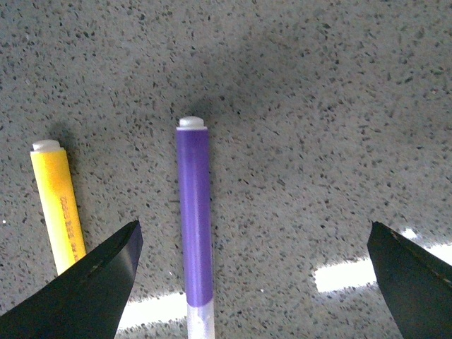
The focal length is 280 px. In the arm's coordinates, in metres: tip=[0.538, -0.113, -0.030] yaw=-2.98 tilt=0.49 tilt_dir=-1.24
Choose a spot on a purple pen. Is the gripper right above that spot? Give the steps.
Purple pen: pixel (192, 133)
Where the gripper would land: (249, 210)
Offset right in the image ≈ -0.027 m
Offset up in the image ≈ 0.038 m
Image right, in the arm's axes = (cos(yaw), sin(yaw)) = (cos(-2.98), sin(-2.98)) = (-0.987, -0.161)
Image up, in the arm's axes = (-sin(yaw), cos(yaw)) = (0.161, -0.987)
Move = offset right * image right + offset up * image up = -0.027 * (-0.987, -0.161) + 0.038 * (0.161, -0.987) = (0.033, -0.033) m
Target = tip + move = (0.538, -0.113) + (0.033, -0.033) = (0.571, -0.146) m
Length of the move = sqrt(0.033^2 + (-0.033)^2) = 0.047 m
Lined up (within 0.02 m)? 0.047 >= 0.02, so no
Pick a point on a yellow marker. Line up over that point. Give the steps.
Yellow marker: pixel (49, 158)
Where the gripper would land: (249, 210)
Offset right in the image ≈ -0.099 m
Offset up in the image ≈ 0.025 m
Image right, in the arm's axes = (cos(yaw), sin(yaw)) = (cos(-2.98), sin(-2.98)) = (-0.987, -0.161)
Image up, in the arm's axes = (-sin(yaw), cos(yaw)) = (0.161, -0.987)
Move = offset right * image right + offset up * image up = -0.099 * (-0.987, -0.161) + 0.025 * (0.161, -0.987) = (0.102, -0.009) m
Target = tip + move = (0.538, -0.113) + (0.102, -0.009) = (0.640, -0.122) m
Length of the move = sqrt(0.102^2 + (-0.009)^2) = 0.102 m
Lined up already (within 0.02 m)? 0.102 >= 0.02, so no
